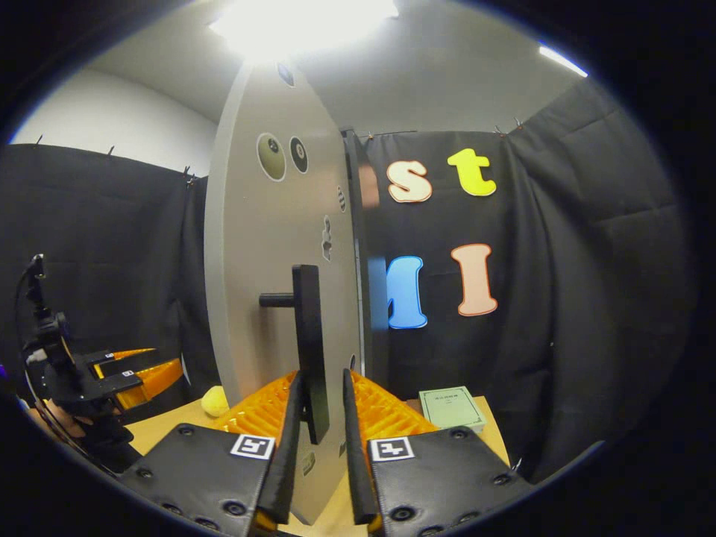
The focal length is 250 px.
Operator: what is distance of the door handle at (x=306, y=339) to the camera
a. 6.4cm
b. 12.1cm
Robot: b.
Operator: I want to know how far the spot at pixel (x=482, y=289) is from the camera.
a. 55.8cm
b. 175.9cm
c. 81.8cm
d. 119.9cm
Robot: c.
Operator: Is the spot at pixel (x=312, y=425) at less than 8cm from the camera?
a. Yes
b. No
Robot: b.
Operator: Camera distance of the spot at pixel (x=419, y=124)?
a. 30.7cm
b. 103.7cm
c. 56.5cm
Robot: b.
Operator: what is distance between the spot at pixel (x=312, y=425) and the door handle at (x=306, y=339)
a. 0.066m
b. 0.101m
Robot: a.
